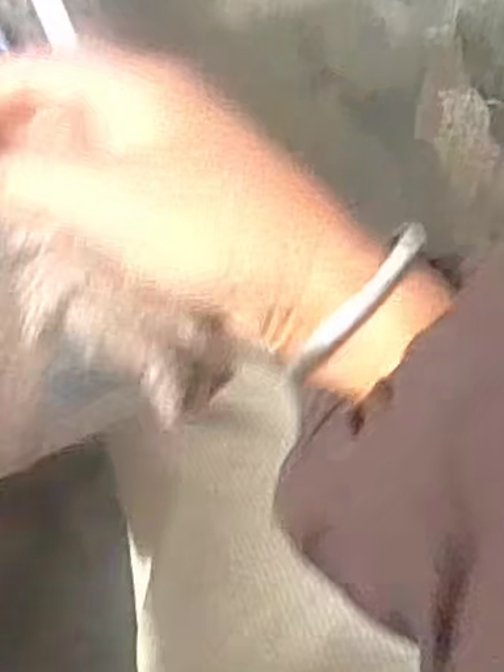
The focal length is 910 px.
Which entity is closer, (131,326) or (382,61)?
(131,326)

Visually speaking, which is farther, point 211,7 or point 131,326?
point 211,7

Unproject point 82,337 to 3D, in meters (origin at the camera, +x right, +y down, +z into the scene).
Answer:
(-0.048, 0.000, 0.256)

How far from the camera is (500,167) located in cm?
87.4

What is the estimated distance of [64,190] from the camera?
26.1cm

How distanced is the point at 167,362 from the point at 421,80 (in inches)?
28.07

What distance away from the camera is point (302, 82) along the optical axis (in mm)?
911

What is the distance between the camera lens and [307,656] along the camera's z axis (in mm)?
436

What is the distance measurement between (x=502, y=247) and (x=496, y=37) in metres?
0.21

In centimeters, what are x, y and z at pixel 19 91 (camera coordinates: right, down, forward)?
(-7.2, -7.6, 28.0)

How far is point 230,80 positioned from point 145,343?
2.313ft

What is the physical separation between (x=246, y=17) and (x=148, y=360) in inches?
29.17

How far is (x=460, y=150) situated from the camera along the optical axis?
2.898ft

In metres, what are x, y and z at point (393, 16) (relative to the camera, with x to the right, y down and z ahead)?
(0.142, -0.323, 0.898)

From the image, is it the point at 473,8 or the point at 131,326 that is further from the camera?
the point at 473,8

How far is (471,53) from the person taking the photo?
89.9 cm

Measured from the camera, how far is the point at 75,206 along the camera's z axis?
0.26 metres

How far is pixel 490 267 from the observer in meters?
0.91

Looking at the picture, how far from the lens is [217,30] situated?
0.92 meters

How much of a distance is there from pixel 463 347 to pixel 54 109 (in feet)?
2.34

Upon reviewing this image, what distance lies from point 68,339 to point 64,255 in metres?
0.02
